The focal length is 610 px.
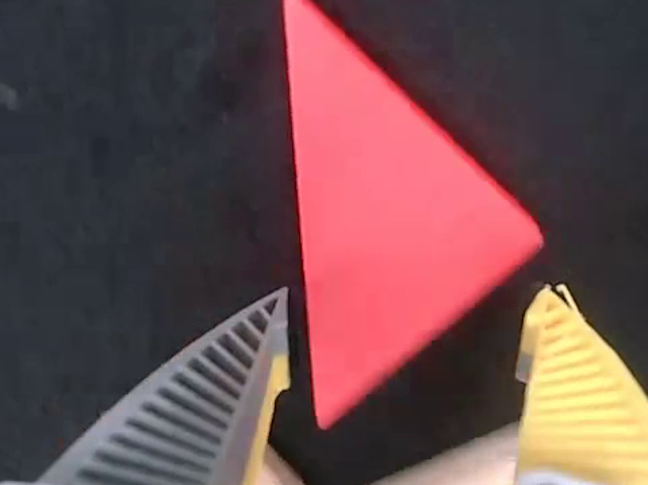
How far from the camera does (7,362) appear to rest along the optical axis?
0.149m

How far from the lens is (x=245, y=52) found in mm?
115

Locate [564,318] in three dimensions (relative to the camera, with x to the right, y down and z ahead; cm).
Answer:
(4.6, 1.4, 11.8)

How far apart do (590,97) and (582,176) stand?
0.054 ft

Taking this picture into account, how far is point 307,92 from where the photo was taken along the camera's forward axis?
11.5 centimetres

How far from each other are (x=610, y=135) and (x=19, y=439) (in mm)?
157

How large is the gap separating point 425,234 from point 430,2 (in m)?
0.046

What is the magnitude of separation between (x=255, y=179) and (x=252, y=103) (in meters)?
0.016

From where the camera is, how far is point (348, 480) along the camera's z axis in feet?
0.550

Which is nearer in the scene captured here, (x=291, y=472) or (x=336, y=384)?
(x=336, y=384)

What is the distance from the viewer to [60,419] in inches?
6.18

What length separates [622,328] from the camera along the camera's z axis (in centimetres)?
14.4

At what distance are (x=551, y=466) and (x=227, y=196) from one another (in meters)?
0.078

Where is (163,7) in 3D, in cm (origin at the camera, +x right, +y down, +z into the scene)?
(-2.9, -4.3, 11.1)

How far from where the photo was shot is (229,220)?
0.131 meters

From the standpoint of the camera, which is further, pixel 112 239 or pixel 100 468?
pixel 112 239

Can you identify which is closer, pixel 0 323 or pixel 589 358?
pixel 589 358

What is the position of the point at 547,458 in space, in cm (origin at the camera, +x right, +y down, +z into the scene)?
(3.0, 2.9, 8.6)

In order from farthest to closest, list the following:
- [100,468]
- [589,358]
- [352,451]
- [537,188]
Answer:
[352,451], [537,188], [589,358], [100,468]

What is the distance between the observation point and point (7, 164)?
0.125 meters

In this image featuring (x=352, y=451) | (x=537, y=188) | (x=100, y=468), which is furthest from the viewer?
(x=352, y=451)

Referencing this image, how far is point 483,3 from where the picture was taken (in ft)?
0.363

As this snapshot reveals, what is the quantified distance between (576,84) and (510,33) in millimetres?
17
